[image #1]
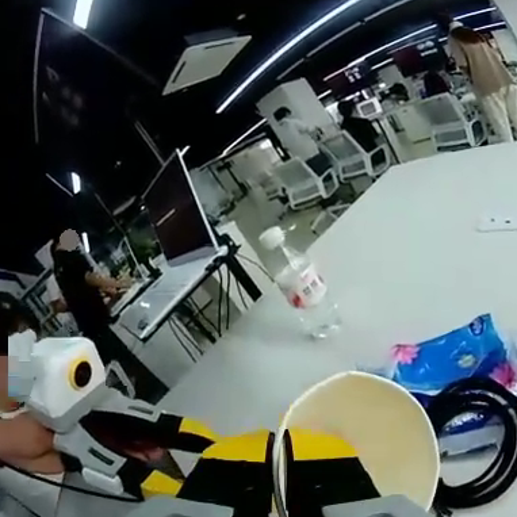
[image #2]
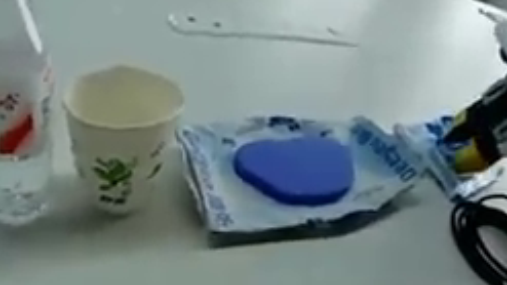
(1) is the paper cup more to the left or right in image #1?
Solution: Right.
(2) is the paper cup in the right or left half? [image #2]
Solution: Left.
